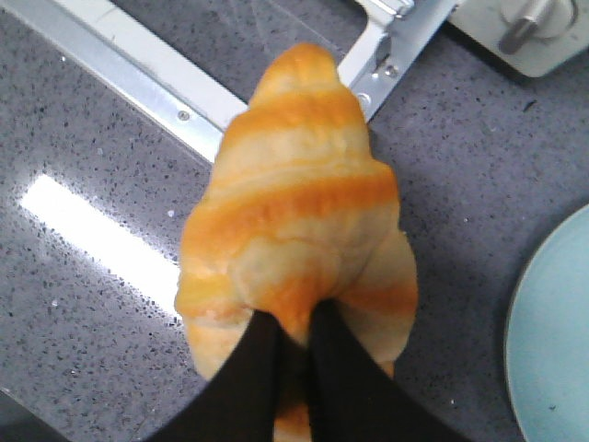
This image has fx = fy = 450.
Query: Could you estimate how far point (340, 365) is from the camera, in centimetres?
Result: 8.2 cm.
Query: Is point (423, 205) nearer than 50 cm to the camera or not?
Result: Yes.
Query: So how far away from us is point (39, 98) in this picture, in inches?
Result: 11.1 in.
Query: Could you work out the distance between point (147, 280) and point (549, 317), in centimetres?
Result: 25.1 cm.
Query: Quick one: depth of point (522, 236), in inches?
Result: 11.5 in.
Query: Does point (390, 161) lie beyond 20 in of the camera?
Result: No.
